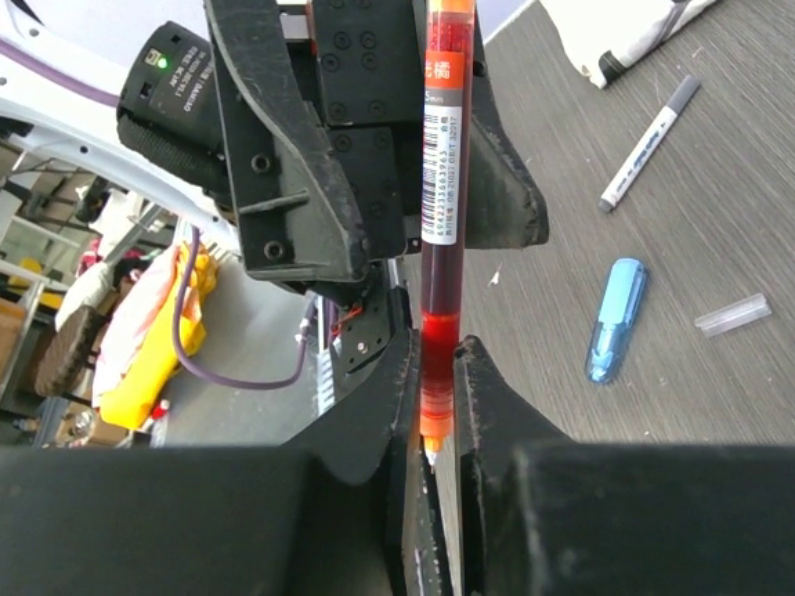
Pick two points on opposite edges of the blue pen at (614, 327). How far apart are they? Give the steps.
Physical span ~ 9.0 cm
Edge pixels: (598, 383), (634, 258)
Apparent span = sqrt((634 - 598)**2 + (383 - 258)**2) = 130 px
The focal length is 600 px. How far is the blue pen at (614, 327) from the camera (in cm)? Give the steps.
Depth = focal length * physical span / apparent span = 600 * 9.0 / 130 = 41.5 cm
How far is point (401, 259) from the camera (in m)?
0.637
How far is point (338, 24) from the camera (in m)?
0.216
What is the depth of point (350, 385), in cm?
58.2
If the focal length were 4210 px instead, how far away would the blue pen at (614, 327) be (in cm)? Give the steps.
Depth = focal length * physical span / apparent span = 4210 * 9.0 / 130 = 291.5 cm
